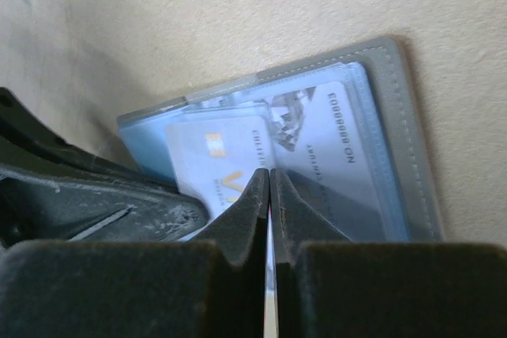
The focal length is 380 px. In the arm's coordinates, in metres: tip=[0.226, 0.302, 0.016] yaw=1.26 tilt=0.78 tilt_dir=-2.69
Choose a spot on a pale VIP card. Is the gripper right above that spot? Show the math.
Pale VIP card: pixel (220, 148)
Where the gripper would land: (285, 165)
Gap right in the picture ≈ -0.027 m
Gap up in the picture ≈ 0.005 m
Picture right, in the arm's axes = (cos(yaw), sin(yaw)) = (cos(1.26), sin(1.26)) = (0.306, 0.952)
Picture up, in the arm's axes = (-sin(yaw), cos(yaw)) = (-0.952, 0.306)
Move = gap right × picture right + gap up × picture up = -0.027 × (0.306, 0.952) + 0.005 × (-0.952, 0.306) = (-0.013, -0.024) m
Target = tip + move = (0.226, 0.302) + (-0.013, -0.024) = (0.213, 0.278) m
Length of the move = √((-0.013)² + (-0.024)²) = 0.027 m
Lined up (within 0.02 m)? 0.027 ≥ 0.02, so no
